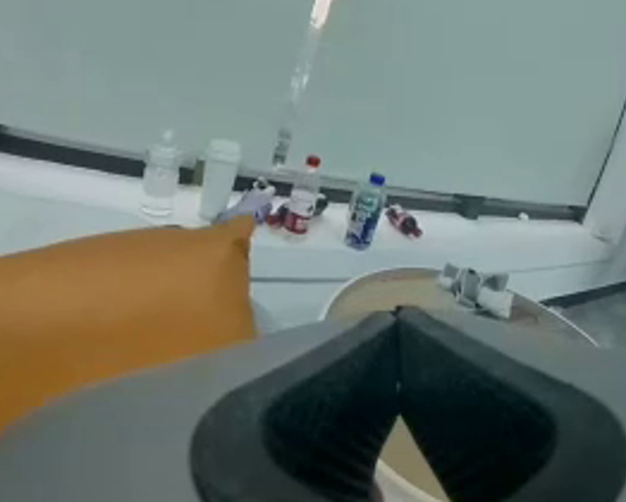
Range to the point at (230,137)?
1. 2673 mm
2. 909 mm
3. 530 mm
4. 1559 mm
2. 909 mm
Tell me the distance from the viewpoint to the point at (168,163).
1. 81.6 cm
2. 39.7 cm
1. 81.6 cm
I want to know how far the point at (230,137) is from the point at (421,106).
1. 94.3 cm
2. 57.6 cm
2. 57.6 cm
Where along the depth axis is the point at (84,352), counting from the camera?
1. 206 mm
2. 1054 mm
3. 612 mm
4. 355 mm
4. 355 mm
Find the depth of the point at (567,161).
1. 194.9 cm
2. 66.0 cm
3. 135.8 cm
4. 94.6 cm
3. 135.8 cm
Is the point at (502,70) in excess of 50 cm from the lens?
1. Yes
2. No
1. Yes
